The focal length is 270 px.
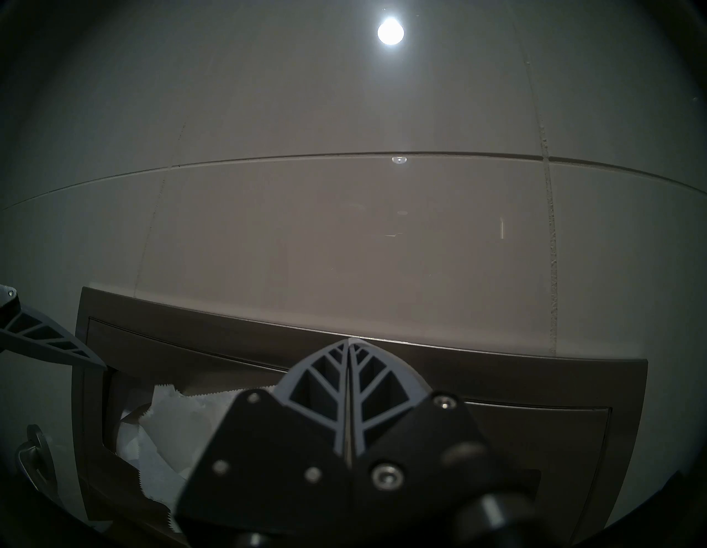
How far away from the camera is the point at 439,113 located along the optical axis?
174mm

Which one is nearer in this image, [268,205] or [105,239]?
[268,205]

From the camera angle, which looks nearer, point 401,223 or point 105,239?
point 401,223

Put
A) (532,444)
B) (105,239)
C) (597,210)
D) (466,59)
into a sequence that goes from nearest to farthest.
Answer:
1. (532,444)
2. (597,210)
3. (466,59)
4. (105,239)

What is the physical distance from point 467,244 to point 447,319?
45mm

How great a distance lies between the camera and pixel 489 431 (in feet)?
0.410

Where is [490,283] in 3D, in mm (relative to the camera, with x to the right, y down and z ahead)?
(80, 6, 146)

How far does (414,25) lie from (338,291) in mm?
236

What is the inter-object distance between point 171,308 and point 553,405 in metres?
0.248

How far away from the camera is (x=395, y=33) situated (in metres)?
0.199

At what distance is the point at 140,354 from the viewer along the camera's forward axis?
0.184m

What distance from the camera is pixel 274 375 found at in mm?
158

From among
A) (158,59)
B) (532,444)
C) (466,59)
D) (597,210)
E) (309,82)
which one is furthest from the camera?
(158,59)

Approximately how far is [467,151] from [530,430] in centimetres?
16.6

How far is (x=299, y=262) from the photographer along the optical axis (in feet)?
0.576

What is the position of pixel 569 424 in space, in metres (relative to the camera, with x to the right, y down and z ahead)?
(0.114, 0.079, 0.115)

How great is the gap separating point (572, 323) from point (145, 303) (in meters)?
0.288

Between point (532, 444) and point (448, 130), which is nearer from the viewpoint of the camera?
point (532, 444)

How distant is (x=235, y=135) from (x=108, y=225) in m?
0.160

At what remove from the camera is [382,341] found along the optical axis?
14.9 cm

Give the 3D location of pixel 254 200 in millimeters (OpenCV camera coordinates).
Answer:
(-70, -53, 193)

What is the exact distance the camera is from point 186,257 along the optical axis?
0.198 meters

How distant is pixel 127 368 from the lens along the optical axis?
0.185m
